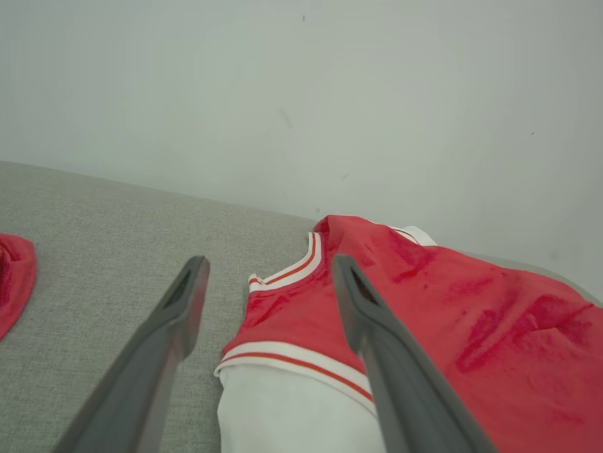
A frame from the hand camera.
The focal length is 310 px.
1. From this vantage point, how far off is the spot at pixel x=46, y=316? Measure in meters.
0.17 m
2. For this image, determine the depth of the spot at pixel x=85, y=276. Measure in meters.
0.20 m
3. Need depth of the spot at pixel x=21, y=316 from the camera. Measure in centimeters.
16 cm
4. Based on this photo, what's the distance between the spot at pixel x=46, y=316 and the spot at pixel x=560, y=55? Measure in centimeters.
92 cm
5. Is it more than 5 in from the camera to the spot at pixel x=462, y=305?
Yes
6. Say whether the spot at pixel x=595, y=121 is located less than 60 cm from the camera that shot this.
No
